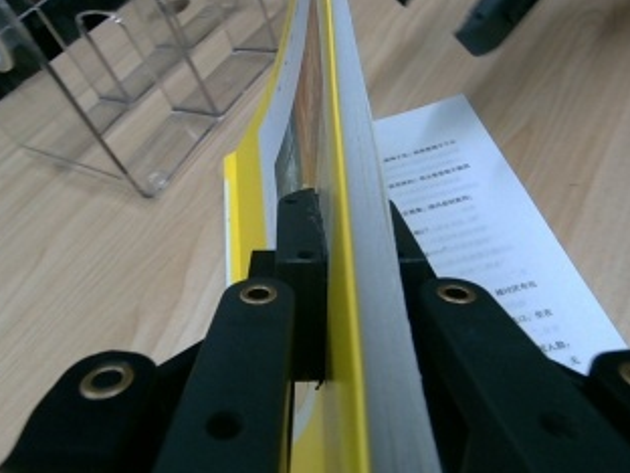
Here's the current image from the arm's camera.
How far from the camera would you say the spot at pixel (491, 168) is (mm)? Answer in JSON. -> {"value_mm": 229}
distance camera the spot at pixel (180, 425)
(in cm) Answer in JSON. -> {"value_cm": 5}
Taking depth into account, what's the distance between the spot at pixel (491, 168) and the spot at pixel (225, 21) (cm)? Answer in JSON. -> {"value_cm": 28}
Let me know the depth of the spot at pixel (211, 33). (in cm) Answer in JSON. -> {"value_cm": 40}
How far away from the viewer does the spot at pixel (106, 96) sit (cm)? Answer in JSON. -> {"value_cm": 37}
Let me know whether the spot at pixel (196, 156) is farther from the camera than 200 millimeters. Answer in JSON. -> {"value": true}
